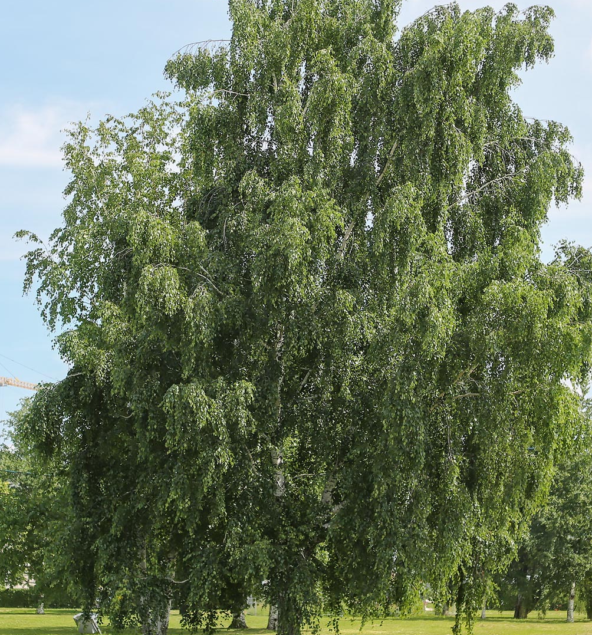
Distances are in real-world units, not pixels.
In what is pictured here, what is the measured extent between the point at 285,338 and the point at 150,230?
14.3ft

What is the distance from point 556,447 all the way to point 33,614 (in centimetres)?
4968

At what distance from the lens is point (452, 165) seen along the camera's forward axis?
25292mm

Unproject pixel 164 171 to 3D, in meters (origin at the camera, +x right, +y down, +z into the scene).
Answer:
(-4.52, -5.02, 33.52)

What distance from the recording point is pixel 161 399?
80.5ft

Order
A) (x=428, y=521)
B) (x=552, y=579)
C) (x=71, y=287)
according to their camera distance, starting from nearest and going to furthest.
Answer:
(x=428, y=521) → (x=71, y=287) → (x=552, y=579)

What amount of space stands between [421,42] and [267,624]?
29691 millimetres

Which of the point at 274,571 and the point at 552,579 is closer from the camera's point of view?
the point at 274,571

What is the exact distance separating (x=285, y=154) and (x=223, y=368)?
585cm

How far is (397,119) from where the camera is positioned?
25.8 m

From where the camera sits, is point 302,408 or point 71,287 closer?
point 302,408

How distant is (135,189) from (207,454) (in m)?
12.9

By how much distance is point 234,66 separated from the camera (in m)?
26.7

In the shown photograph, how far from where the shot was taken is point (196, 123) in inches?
1051

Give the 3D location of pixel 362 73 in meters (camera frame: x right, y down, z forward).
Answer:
(1.82, -6.64, 26.41)

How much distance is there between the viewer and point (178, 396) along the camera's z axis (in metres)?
22.8

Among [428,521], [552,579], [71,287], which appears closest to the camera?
[428,521]

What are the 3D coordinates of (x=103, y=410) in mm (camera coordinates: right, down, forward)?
(-5458, 2627, 27634)

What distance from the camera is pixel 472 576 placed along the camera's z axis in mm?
25617

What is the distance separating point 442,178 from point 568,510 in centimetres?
3134

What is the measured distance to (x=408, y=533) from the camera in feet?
75.1

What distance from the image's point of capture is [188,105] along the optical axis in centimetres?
2747

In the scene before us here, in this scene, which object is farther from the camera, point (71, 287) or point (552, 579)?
point (552, 579)
